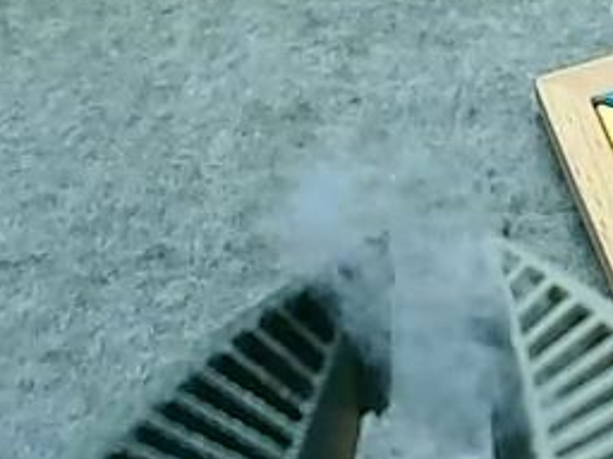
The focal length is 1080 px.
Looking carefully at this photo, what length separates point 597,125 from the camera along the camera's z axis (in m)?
0.204

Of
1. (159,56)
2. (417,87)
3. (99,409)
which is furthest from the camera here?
(159,56)

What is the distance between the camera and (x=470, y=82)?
229 mm

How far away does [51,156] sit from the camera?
244 millimetres

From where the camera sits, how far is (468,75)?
0.230 metres

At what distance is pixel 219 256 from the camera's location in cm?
22.0

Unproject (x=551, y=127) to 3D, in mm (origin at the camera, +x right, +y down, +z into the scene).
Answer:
(48, -20, 207)

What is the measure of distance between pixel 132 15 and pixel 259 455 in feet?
0.591

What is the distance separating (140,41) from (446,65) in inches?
2.90

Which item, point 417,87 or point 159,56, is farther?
point 159,56

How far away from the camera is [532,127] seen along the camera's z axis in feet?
0.718

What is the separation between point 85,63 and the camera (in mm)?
257

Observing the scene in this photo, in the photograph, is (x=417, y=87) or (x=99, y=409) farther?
(x=417, y=87)

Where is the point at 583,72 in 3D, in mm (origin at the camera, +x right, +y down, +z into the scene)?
(56, -31, 212)

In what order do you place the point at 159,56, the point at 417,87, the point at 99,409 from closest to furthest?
1. the point at 99,409
2. the point at 417,87
3. the point at 159,56

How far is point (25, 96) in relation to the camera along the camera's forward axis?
25.6 centimetres

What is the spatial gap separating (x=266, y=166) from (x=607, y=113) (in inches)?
2.82

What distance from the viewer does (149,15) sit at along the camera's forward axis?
10.28 inches

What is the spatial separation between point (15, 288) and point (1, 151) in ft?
0.119

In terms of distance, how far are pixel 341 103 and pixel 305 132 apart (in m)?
0.010

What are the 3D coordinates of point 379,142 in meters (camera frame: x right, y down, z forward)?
(0.015, -0.018, 0.226)

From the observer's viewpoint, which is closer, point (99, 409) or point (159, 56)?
point (99, 409)

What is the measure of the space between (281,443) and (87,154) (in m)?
0.151
